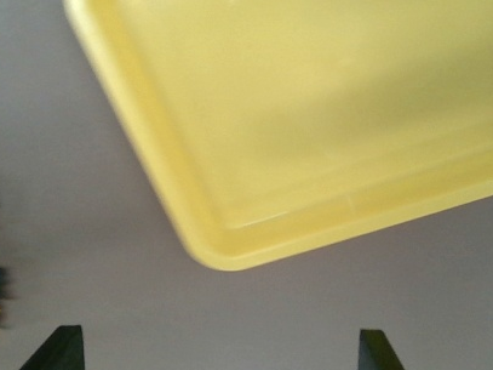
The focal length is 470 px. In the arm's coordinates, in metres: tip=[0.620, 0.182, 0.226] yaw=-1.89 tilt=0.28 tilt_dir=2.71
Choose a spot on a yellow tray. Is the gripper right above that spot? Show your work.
Yellow tray: at (334, 56)
Going straight down, the gripper lands at: (248, 131)
Error right in the image: about 0.065 m
Error up in the image: about 0.058 m
Image right, in the arm's axes = (cos(yaw), sin(yaw)) = (cos(-1.89), sin(-1.89)) = (-0.314, -0.949)
Image up, in the arm's axes = (-sin(yaw), cos(yaw)) = (0.949, -0.314)
Move = error right * image right + error up * image up = 0.065 * (-0.314, -0.949) + 0.058 * (0.949, -0.314) = (0.035, -0.080) m
Target = tip + move = (0.620, 0.182) + (0.035, -0.080) = (0.655, 0.102) m
Length of the move = sqrt(0.035^2 + (-0.080)^2) = 0.087 m
Lined up (within 0.02 m)? 0.087 >= 0.02, so no
